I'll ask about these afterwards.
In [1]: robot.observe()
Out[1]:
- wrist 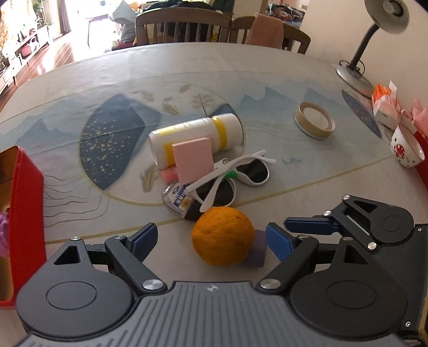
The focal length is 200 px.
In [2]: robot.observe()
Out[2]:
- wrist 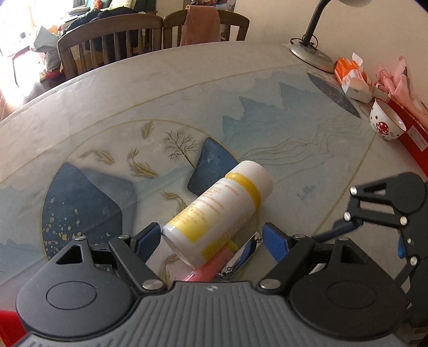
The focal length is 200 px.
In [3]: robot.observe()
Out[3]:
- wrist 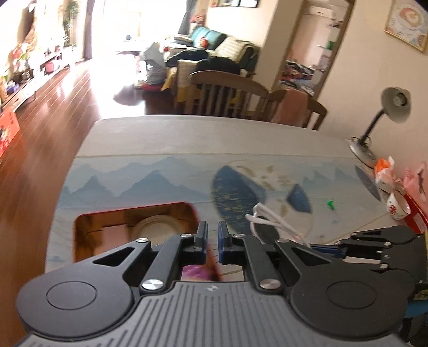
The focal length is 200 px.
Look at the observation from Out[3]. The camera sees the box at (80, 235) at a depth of 23.9 centimetres.
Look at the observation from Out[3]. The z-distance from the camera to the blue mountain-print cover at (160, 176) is 40.7 centimetres.
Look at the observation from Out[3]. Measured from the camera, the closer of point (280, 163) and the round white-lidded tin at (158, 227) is the round white-lidded tin at (158, 227).
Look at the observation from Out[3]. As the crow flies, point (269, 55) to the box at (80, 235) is 227.9 centimetres.
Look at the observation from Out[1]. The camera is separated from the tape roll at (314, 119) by 30.8 centimetres.
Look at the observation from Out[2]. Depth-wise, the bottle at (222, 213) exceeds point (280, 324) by 11.4 centimetres.
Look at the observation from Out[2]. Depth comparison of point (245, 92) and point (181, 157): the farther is point (245, 92).
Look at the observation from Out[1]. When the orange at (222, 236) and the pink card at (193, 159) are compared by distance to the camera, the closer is the orange.
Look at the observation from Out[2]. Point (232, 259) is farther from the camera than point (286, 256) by 8.0 centimetres.
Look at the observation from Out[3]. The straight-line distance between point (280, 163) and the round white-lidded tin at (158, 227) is 38.7 centimetres.
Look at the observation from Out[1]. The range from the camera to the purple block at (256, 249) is 18.5 centimetres.
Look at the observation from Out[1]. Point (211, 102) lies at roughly 31.8 centimetres from the camera.
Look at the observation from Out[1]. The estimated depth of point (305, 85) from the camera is 41.0 centimetres.
